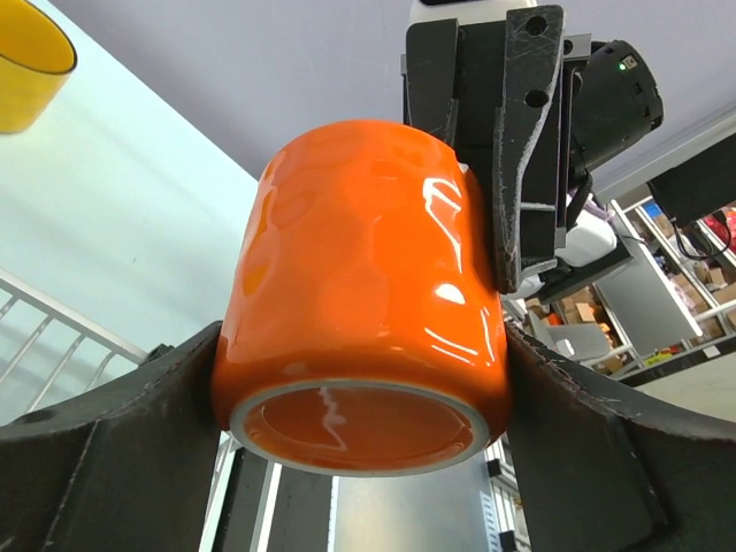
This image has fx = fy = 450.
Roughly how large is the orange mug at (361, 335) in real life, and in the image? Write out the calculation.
Actual size: about 10.7 cm
Edges: (361, 121), (361, 475)
Size in the image = 475 - 121 = 354 px
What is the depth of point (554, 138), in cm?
18.4
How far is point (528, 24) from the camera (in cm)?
17.0
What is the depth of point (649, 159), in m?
0.702
